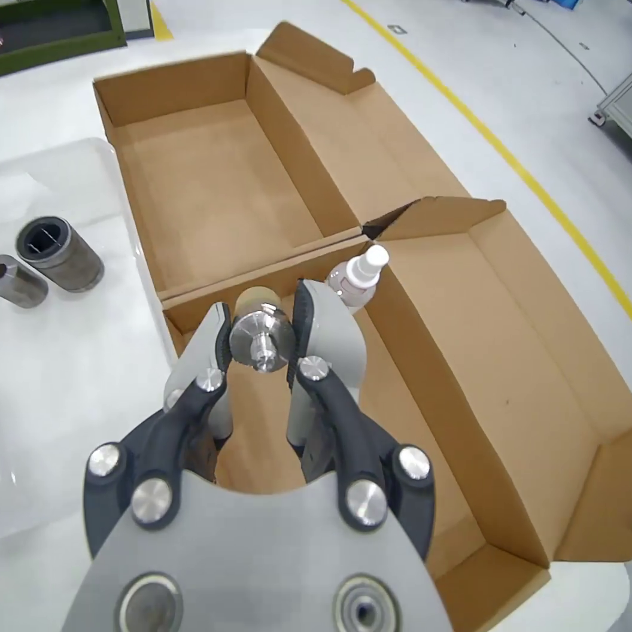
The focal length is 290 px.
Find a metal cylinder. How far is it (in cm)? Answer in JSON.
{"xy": [35, 242], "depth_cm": 26.5}
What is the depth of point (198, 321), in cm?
29.0
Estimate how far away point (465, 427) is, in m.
0.247
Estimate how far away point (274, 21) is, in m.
1.691
